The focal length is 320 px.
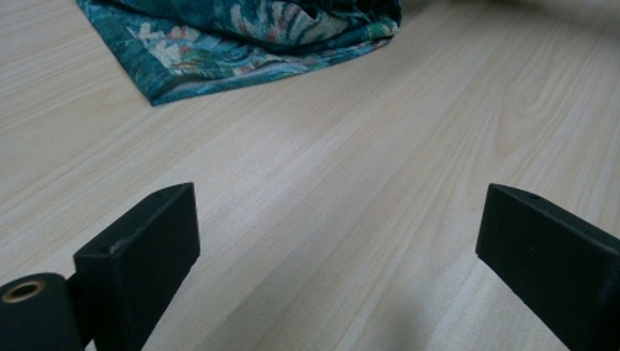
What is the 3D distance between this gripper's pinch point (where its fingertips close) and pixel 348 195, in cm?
5.8

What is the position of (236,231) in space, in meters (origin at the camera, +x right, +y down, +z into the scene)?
(-0.035, 0.028, 0.153)

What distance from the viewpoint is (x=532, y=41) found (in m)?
0.285

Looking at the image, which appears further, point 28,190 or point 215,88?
point 215,88

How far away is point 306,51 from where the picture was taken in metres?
0.240

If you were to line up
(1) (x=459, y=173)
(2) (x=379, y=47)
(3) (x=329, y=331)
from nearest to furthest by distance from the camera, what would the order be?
1. (3) (x=329, y=331)
2. (1) (x=459, y=173)
3. (2) (x=379, y=47)

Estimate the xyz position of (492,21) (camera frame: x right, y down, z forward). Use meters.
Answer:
(0.174, -0.146, 0.298)

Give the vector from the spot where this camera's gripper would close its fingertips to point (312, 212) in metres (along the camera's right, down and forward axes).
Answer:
(-0.009, 0.013, 0.050)

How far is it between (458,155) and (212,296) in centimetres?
15.9

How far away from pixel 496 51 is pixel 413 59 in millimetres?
81

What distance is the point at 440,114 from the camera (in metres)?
0.215

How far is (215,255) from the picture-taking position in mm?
145

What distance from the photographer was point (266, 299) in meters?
0.136

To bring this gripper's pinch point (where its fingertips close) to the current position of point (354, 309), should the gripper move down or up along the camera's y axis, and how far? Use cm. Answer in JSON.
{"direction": "down", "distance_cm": 5.2}

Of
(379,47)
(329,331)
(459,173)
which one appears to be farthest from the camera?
(379,47)

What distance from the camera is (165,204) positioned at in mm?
74

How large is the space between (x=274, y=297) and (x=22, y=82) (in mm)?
199

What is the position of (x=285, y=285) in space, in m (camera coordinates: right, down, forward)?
(-0.010, 0.049, 0.140)

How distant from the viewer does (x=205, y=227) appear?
0.153 meters

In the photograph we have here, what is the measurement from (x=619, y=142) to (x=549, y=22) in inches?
6.15

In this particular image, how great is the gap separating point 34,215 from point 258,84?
0.142 metres

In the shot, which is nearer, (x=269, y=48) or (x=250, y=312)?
(x=250, y=312)

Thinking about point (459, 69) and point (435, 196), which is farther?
point (459, 69)

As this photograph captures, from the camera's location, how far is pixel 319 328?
131 mm

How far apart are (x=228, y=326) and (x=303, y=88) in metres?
0.154

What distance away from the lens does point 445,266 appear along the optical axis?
151mm

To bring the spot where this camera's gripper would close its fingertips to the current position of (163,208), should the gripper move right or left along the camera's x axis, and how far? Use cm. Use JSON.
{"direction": "left", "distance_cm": 4.4}
